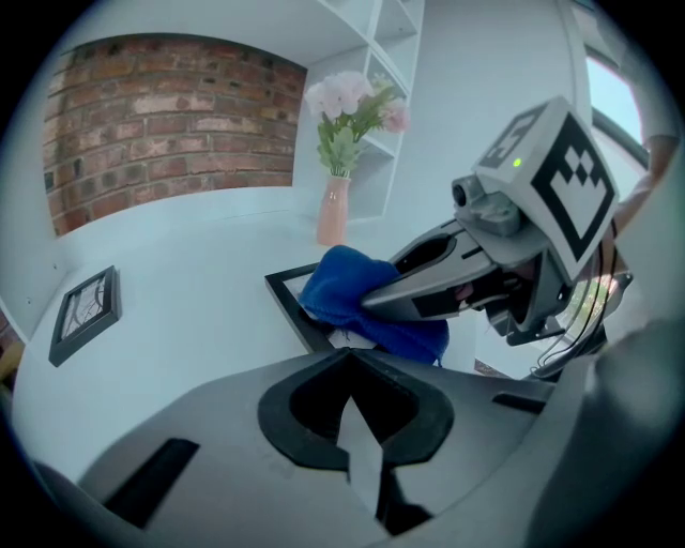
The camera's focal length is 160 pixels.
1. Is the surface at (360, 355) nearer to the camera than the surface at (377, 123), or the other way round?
The surface at (360, 355)
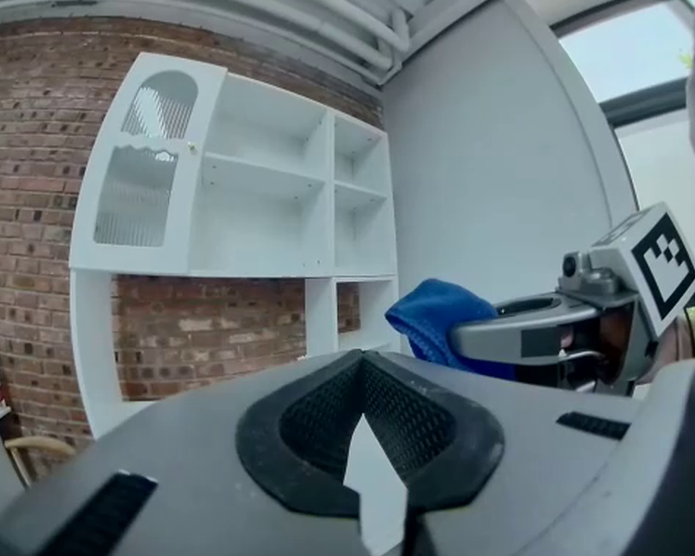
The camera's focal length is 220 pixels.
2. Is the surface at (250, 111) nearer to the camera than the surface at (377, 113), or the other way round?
The surface at (250, 111)
